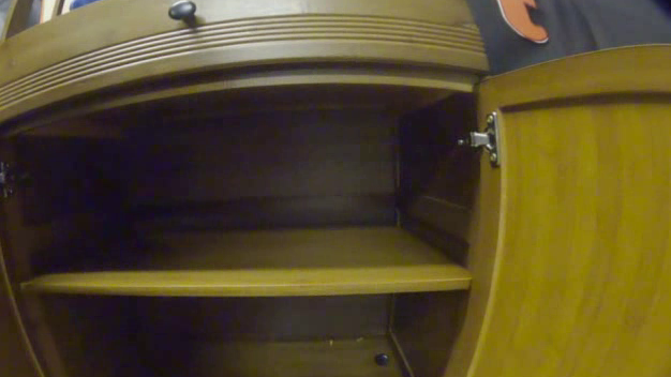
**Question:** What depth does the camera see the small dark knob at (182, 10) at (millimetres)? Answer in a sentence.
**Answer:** The small dark knob at (182, 10) is at a depth of 260 millimetres.

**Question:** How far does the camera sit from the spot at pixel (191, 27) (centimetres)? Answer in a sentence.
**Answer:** The camera is separated from the spot at pixel (191, 27) by 27.6 centimetres.

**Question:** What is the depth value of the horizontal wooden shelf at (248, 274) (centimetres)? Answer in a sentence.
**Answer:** The distance from the camera to the horizontal wooden shelf at (248, 274) is 34.1 centimetres.

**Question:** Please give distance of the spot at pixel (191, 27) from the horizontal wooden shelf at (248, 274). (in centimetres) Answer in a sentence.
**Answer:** The Euclidean distance from the spot at pixel (191, 27) to the horizontal wooden shelf at (248, 274) measures 29.4 centimetres.

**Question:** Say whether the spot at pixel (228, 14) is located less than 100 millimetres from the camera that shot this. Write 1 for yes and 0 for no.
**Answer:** 0

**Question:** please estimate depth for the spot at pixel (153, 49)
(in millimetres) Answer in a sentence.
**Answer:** The estimated depth of the spot at pixel (153, 49) from the camera is 271 millimetres.

